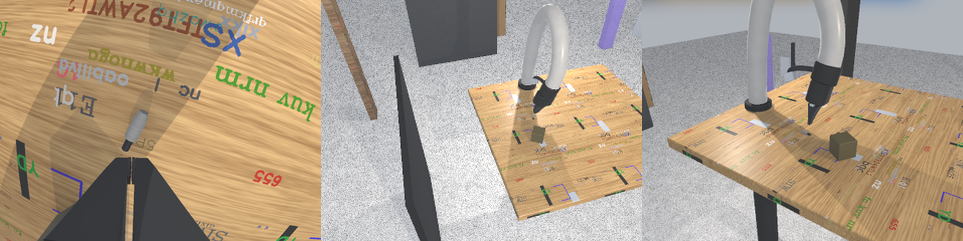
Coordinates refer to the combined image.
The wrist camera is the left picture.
Are the camera and the surface at (87, 167) separated by more than 3 inches? True or false?
=> True
Are the camera and the plug at (135, 129) separated by more than 3.4 inches? True or false?
=> True
Are the camera and the surface at (249, 225) separated by more than 12 inches? True or false?
=> False
